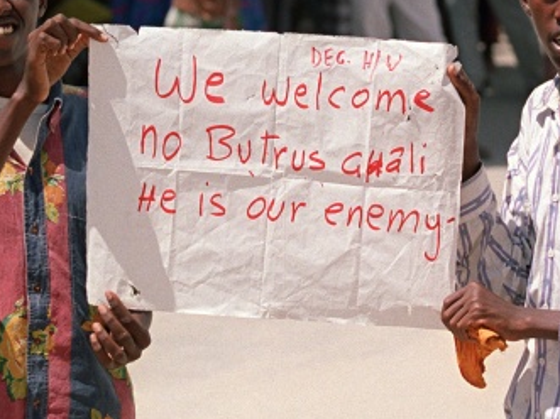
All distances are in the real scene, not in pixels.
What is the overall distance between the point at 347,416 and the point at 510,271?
307 centimetres

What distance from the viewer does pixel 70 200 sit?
11.2ft

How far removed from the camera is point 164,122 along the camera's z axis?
343 cm

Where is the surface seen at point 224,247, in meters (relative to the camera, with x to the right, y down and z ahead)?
(-0.10, 0.07, 3.45)

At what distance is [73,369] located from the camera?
3.38 meters

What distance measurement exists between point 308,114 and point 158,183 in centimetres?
28

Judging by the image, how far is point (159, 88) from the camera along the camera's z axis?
135 inches

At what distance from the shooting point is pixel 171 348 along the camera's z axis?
7.27 m

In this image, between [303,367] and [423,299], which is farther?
[303,367]

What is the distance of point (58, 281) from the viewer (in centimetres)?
338

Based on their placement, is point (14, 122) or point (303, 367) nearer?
point (14, 122)

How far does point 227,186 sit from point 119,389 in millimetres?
397

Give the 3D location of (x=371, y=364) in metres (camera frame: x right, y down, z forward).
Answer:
(0.32, 0.54, 7.06)

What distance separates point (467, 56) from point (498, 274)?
8.13 meters

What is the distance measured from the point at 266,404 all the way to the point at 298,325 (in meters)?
1.10

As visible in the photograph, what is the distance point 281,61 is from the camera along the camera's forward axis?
341 centimetres

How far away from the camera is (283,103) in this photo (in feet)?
11.2

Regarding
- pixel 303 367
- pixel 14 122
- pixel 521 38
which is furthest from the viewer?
pixel 521 38

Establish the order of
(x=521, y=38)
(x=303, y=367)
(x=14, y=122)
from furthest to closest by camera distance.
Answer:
(x=521, y=38), (x=303, y=367), (x=14, y=122)

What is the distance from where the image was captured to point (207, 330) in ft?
24.6

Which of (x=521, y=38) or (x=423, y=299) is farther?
(x=521, y=38)

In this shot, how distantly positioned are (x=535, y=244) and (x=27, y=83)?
35.9 inches

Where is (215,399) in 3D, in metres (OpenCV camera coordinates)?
(-0.21, 0.63, 6.64)
